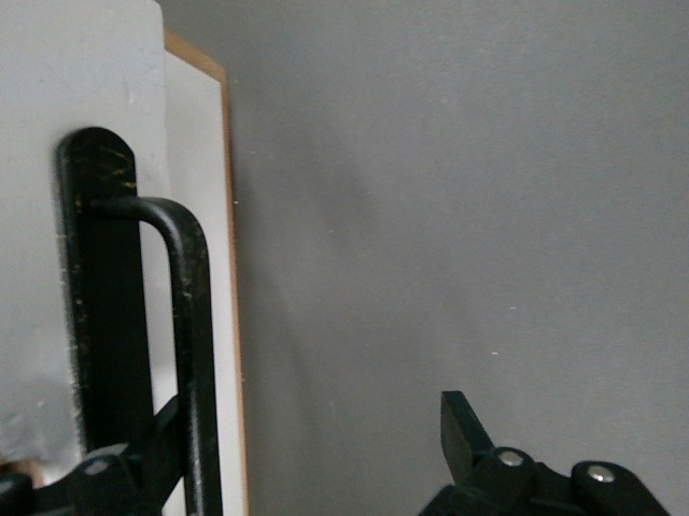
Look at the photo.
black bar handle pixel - (x=188, y=343)
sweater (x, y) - no sweater in this image
